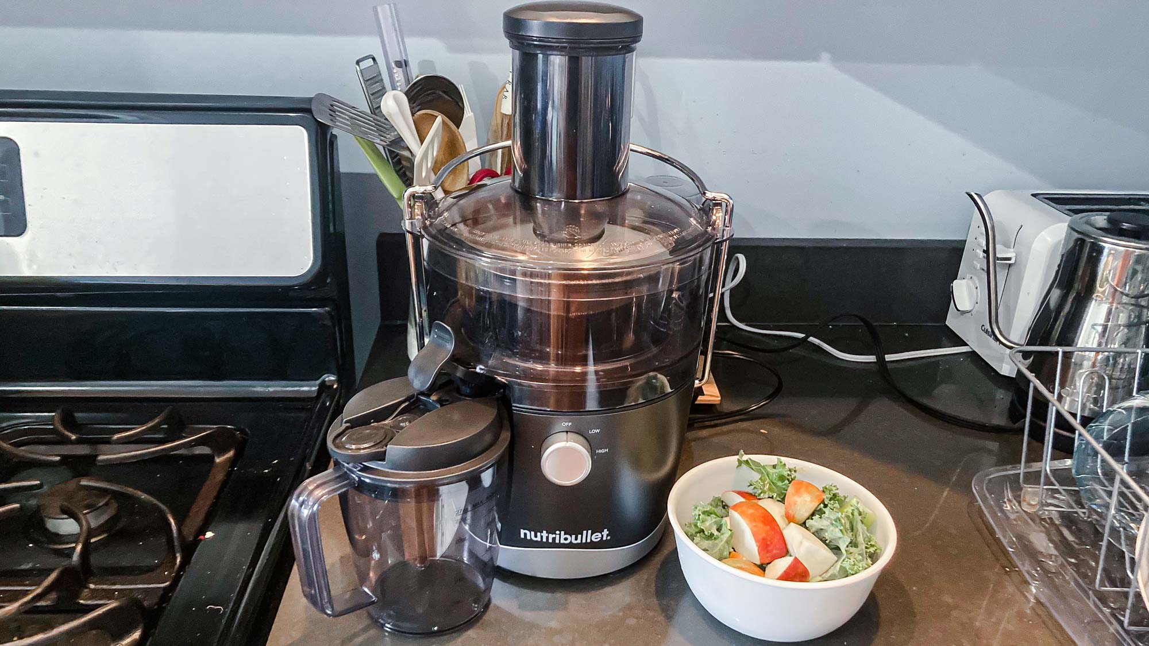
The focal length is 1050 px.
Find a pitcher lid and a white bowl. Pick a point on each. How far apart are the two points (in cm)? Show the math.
Pitcher lid: pixel (417, 434), depth ~ 67.6 cm
White bowl: pixel (765, 593), depth ~ 70.5 cm
Offset in the image plane ~ 25.5 cm
Depth offset = 70.5 - 67.6 = 2.9 cm
Distance = sqrt(offset in the image plane**2 + depth offset**2) = sqrt(25.5**2 + 2.9**2) = 25.7 cm
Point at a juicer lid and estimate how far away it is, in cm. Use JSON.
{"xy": [567, 228], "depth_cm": 73.9}
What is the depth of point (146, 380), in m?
1.003
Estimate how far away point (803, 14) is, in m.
1.072
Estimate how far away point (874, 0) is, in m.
1.071
